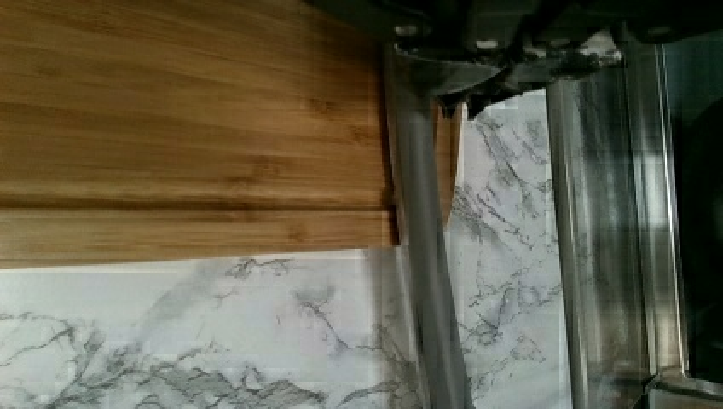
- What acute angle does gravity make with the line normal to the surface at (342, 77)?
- 1°.
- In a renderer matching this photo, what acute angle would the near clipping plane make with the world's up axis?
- 50°.
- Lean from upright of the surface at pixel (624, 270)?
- 12°.
